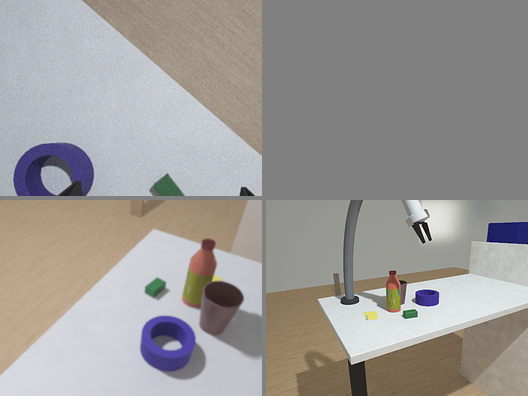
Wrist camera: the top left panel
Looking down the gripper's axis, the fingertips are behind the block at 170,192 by 0.219 m.
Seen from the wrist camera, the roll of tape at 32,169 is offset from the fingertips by 0.217 m left.
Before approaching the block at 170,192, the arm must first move 0.009 m right and 0.173 m down.
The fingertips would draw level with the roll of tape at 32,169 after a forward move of 0.233 m.
